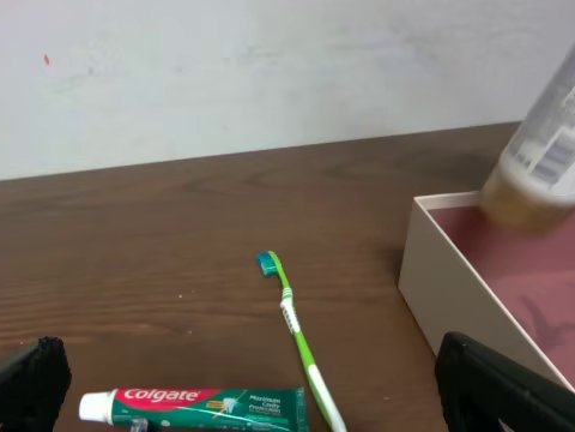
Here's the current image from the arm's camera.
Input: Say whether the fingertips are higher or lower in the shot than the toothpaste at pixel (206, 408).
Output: The fingertips are higher in the shot.
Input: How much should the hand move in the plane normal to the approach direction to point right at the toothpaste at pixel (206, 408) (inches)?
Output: The gripper should go 1 in left and 6 in down.
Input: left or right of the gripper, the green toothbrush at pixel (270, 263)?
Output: Looks like right.
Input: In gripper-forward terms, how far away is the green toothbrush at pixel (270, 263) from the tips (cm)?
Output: Approximately 25 cm.
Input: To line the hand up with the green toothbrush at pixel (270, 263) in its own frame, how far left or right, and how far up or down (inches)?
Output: You'd move 1 in right and 5 in down.
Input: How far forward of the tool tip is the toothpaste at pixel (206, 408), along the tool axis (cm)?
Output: Something like 10 cm.
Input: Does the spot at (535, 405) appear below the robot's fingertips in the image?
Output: Yes.
